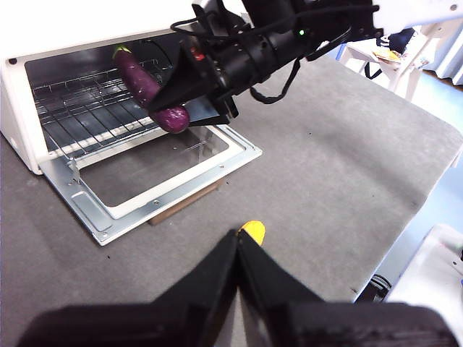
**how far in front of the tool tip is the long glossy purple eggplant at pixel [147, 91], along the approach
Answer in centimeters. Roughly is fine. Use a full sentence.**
Projected onto the approach axis, the distance from the fingertips to the long glossy purple eggplant at pixel [147, 91] comes to 32 centimeters.

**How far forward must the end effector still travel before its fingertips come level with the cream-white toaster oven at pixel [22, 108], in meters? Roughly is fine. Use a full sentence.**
For the fingertips to be even with the cream-white toaster oven at pixel [22, 108], the arm must advance 0.28 meters.

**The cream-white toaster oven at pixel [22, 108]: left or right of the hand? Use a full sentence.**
From the hand's current position, the cream-white toaster oven at pixel [22, 108] is to the left.

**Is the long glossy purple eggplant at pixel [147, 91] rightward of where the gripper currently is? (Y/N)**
N

